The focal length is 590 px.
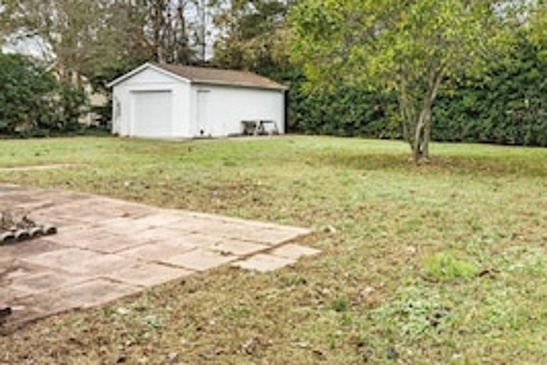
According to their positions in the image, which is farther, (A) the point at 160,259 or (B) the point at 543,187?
(B) the point at 543,187

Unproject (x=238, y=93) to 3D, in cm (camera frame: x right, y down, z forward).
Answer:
(-108, -312, 2072)

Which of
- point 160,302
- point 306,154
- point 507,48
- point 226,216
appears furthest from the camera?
point 306,154

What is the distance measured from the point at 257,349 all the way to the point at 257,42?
66.6 ft

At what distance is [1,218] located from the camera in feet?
19.3

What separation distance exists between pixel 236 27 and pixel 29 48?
7186 mm

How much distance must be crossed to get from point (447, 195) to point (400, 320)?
4.19 metres

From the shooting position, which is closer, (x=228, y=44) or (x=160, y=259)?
(x=160, y=259)

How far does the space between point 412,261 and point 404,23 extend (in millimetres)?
6517

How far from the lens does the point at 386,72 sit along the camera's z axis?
10.4 meters

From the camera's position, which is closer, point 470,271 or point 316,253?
point 470,271

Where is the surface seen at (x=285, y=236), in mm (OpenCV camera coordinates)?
(142, 443, 5270)

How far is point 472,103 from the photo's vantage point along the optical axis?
55.2 feet

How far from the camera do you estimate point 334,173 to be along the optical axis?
9705 millimetres

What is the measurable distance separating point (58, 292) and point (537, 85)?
47.8ft

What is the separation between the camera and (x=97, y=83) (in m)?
22.5

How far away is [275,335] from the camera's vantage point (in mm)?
3237

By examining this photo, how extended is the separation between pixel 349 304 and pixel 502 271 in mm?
1212

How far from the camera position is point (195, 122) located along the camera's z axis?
1950 centimetres

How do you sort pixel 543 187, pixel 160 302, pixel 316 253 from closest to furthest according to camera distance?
pixel 160 302, pixel 316 253, pixel 543 187

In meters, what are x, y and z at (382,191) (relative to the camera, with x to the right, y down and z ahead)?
(1.42, 0.11, 7.57)

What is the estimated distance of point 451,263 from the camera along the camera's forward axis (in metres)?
4.10

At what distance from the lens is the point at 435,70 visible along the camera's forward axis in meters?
10.6
